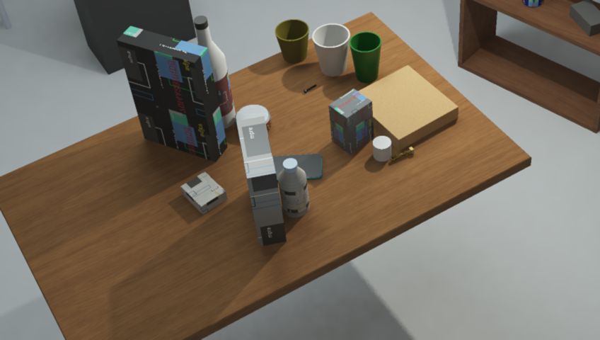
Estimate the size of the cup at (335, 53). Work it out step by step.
Physical span ~ 12.6 cm
Edges: (328, 24), (340, 74)
Span in pixels = sqrt((340 - 328)**2 + (74 - 24)**2) = 51 px
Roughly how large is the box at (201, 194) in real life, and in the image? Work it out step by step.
Physical span ~ 7.4 cm
Edges: (192, 204), (215, 181)
Span in pixels = sqrt((215 - 192)**2 + (204 - 181)**2) = 33 px
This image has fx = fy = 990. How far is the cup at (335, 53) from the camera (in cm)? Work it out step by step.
Depth = focal length * physical span / span in pixels = 990 * 12.6 / 51 = 244.6 cm
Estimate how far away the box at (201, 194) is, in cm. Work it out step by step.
Depth = focal length * physical span / span in pixels = 990 * 7.4 / 33 = 222.0 cm
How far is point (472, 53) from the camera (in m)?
3.455
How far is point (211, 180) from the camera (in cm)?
220.5
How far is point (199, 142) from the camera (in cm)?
225.7
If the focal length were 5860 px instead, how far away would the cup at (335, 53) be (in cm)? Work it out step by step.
Depth = focal length * physical span / span in pixels = 5860 * 12.6 / 51 = 1447.8 cm
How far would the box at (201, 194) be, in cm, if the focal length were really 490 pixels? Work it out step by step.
Depth = focal length * physical span / span in pixels = 490 * 7.4 / 33 = 109.9 cm
